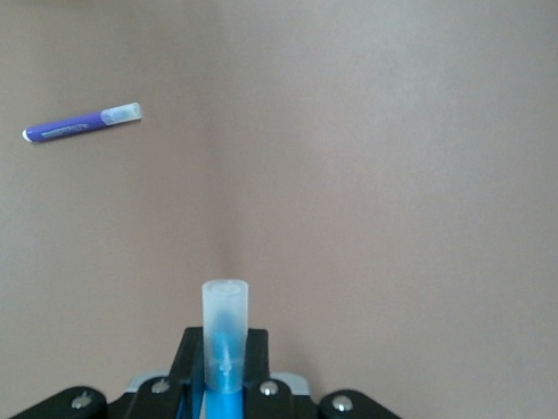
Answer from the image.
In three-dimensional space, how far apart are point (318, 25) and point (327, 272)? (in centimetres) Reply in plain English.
About 21.2 cm, straight-line.

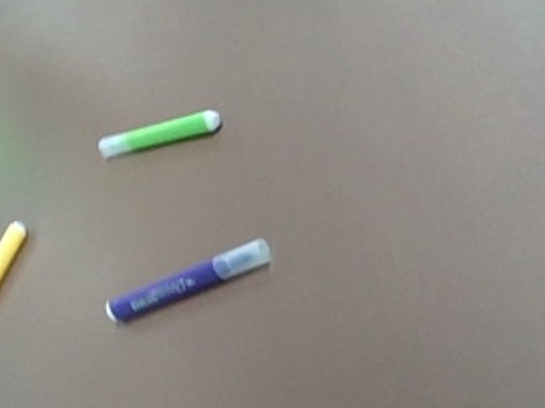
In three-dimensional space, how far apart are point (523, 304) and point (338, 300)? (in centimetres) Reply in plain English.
About 10.9 cm, straight-line.

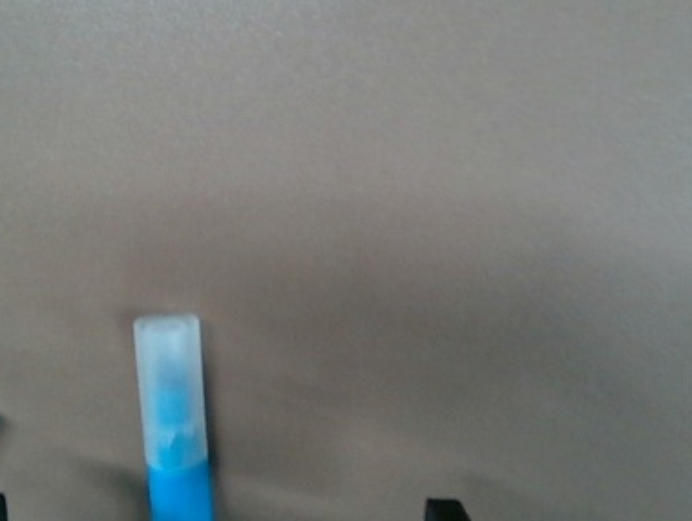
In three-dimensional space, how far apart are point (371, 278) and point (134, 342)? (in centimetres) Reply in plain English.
About 6.0 cm, straight-line.

